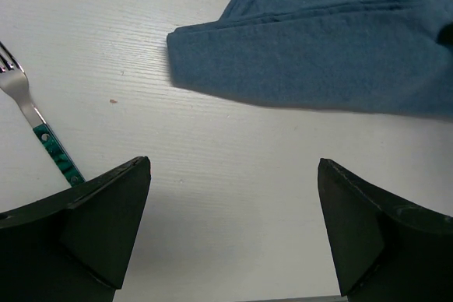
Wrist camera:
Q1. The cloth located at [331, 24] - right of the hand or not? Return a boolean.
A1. True

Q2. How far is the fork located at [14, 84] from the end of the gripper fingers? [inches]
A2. The distance from the fingertips to the fork located at [14, 84] is 9.7 inches.

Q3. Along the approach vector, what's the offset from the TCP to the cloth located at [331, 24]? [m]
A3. Along where the gripper points, the separation between its tips and the cloth located at [331, 24] is 0.183 meters.

